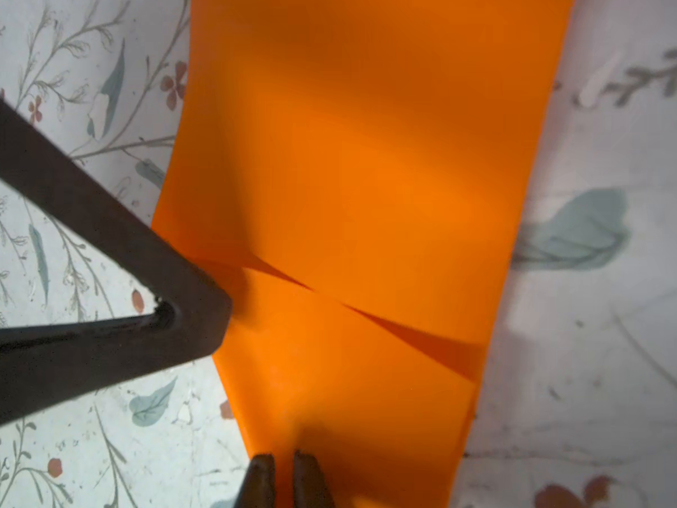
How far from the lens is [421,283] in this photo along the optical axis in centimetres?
8.5

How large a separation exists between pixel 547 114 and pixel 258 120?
66 millimetres

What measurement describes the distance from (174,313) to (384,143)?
6.1cm

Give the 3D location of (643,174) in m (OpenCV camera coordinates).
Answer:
(0.052, -0.013, 0.074)

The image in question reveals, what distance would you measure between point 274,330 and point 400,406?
0.036 metres

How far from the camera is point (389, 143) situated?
0.087m

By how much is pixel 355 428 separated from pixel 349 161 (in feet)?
0.194

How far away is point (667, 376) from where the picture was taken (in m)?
0.073

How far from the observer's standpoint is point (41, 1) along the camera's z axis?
0.491 feet

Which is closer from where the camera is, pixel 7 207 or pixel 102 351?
pixel 102 351

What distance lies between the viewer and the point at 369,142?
0.292ft

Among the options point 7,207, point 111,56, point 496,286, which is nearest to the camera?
point 496,286

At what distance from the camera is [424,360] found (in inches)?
3.33

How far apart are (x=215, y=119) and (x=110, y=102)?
0.178ft

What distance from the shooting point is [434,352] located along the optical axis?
8.4cm

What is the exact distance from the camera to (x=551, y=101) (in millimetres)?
80

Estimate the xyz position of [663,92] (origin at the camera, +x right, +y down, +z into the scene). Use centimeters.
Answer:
(5.5, -2.6, 7.4)

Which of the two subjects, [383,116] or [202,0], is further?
[202,0]

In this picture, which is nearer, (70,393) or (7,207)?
(70,393)

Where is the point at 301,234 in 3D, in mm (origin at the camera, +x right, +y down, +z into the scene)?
(-10, -5, 96)

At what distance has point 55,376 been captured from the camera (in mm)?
65

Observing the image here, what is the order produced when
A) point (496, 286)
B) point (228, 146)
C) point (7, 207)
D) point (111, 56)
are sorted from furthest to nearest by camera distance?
point (7, 207) → point (111, 56) → point (228, 146) → point (496, 286)

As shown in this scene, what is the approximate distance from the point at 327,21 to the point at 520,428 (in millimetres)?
95
